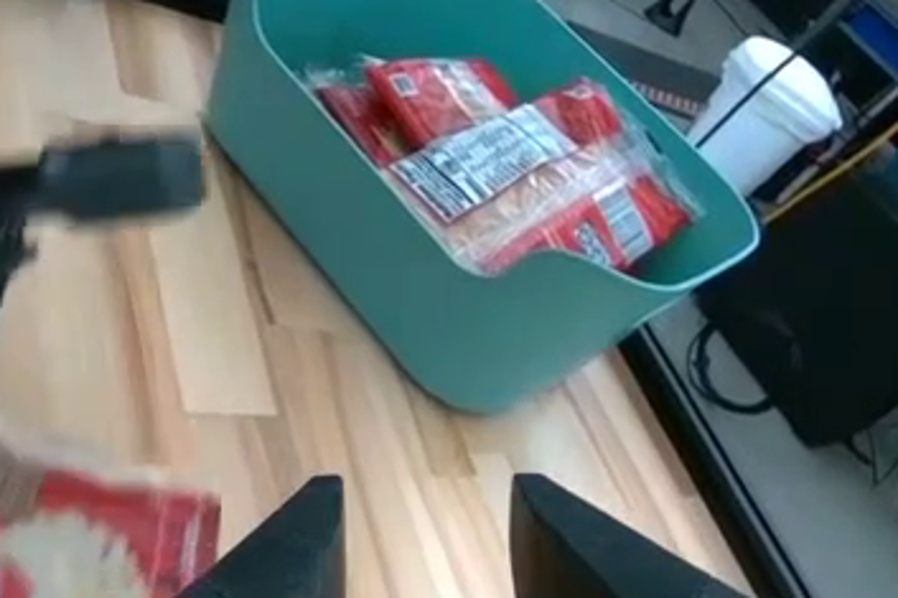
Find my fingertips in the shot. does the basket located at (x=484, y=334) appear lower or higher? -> higher
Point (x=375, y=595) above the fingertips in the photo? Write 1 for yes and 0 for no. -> 0
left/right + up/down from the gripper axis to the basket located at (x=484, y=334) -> 4.5 centimetres to the right, 6.4 centimetres down
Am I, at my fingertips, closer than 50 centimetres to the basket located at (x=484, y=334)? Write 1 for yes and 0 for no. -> 1
